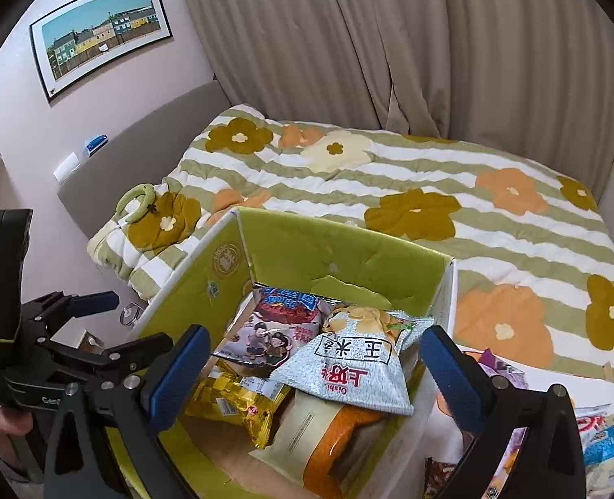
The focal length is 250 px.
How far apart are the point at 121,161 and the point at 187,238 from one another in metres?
0.577

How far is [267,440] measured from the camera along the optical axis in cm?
18.9

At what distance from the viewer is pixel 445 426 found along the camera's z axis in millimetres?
187

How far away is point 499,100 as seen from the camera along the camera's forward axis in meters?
0.667

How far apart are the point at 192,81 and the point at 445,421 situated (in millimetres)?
1591

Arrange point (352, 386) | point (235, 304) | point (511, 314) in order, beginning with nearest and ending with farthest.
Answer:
point (352, 386) < point (235, 304) < point (511, 314)

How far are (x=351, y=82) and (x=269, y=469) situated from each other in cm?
128.0

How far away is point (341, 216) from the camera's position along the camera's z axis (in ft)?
2.308

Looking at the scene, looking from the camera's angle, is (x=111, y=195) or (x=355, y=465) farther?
(x=111, y=195)

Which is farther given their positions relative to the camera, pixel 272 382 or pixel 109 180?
pixel 109 180

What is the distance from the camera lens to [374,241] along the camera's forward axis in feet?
0.762

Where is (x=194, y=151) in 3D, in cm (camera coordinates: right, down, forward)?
(-46.9, -40.8, 90.8)

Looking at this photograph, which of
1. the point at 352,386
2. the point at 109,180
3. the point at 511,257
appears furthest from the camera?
the point at 109,180

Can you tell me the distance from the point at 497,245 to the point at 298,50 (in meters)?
1.152

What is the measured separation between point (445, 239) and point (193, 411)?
63.6 centimetres

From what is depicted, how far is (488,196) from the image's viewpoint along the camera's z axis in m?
0.634

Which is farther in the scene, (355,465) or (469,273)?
(469,273)

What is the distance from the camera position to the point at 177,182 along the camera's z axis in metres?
0.835

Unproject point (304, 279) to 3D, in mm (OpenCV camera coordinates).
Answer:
(-4, 37, 304)

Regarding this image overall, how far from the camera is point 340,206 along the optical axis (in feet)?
2.421

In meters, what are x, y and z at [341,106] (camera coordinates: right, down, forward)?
(0.167, -0.704, 1.082)

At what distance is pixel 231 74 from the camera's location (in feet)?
3.616

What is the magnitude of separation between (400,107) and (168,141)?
42.32 inches
